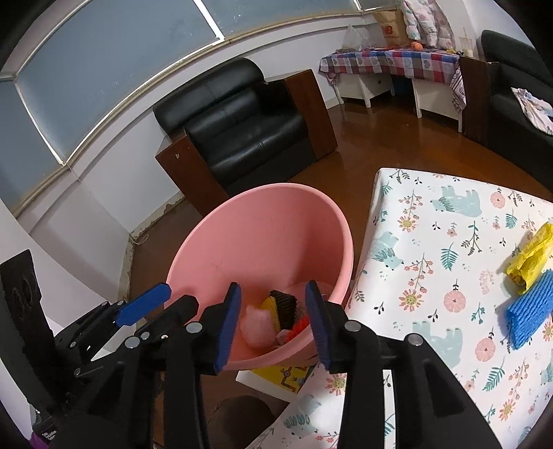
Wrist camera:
What's the z-distance of the spot at (182, 206) from the camera, in inches?
64.3 inches
Compute the depth of the spot at (217, 336) in camera coordinates. (Unit: inches)
3.1 inches
How do the spot at (287, 299) and the spot at (221, 390) compare, which is closer to the camera?
the spot at (287, 299)
Judging from the image, how far is the spot at (288, 69) from the spot at (270, 363), in inches?
78.4 inches
What is the depth value of the spot at (395, 373), in inches?
2.5 inches
Let me check the distance from the spot at (395, 373) to the spot at (287, 299). (Unit: inches)
11.3 inches
Is the spot at (270, 363) nearer the camera than the spot at (288, 69), or is it the reverse?
the spot at (270, 363)
